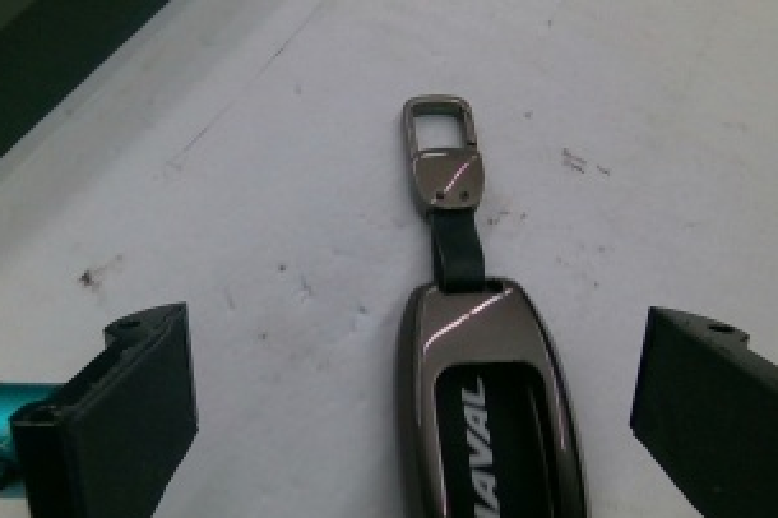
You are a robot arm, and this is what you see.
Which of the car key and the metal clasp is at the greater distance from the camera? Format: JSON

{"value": "metal clasp"}

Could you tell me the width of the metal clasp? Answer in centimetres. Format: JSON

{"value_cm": 1.9}

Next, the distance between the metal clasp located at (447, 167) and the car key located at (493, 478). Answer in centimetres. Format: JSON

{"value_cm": 8.6}

